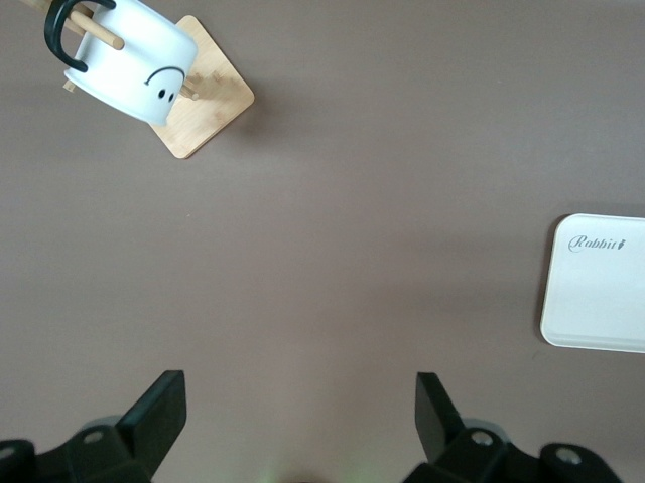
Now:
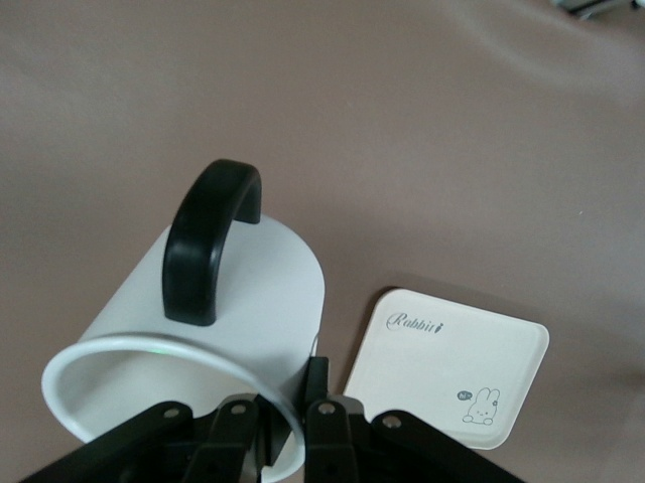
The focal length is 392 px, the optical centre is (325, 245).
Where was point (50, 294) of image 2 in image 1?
[324, 262]
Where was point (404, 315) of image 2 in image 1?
[584, 237]
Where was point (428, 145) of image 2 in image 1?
[571, 93]
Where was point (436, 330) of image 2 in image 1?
[619, 246]
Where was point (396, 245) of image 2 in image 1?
[561, 180]
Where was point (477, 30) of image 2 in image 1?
out of view
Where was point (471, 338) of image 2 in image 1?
out of view
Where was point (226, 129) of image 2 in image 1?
[412, 127]
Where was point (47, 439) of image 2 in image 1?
[336, 362]
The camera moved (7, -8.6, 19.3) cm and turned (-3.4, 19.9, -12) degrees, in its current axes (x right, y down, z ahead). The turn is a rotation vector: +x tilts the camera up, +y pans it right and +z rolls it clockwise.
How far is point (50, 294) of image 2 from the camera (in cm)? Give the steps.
In image 1: (324, 262)
Lens distortion: small
Corrected for the turn = (324, 262) rotated by (3.4, -19.9, 12) degrees = (182, 223)
Parallax in x = 182 - 50 = 132 px
Pixels from centre = 182 - 325 = -143 px
Depth = (focal length * move right - pixels from centre * move ahead) / parallax = (392 * 7 - (-143) * 19.3) / 132 = (2744 - (-2759.9)) / 132 = 5503.9 / 132 = 41.7 cm
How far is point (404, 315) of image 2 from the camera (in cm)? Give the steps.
In image 1: (584, 237)
Lens distortion: small
Corrected for the turn = (584, 237) rotated by (3.4, -19.9, 12) degrees = (419, 250)
Parallax in y = 250 - 315 = -65 px
Pixels from centre = 250 - 245 = 5 px
Depth = (focal length * move down - pixels from centre * move ahead) / parallax = (392 * (-8.6) - 5 * 19.3) / (-65) = (-3371.2 - 96.5) / (-65) = -3467.7 / (-65) = 53.3 cm
